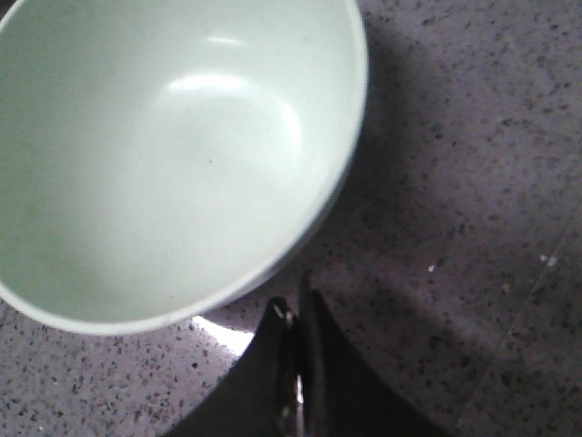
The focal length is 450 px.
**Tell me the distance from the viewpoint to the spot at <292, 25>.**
14.9 centimeters

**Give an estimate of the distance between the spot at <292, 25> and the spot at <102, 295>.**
10.5 centimeters

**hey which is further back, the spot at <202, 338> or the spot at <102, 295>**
the spot at <202, 338>

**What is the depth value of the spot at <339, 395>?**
7.1 centimeters

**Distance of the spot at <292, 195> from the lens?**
16.3 centimeters

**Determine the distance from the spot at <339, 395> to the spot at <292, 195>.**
9.9 centimeters

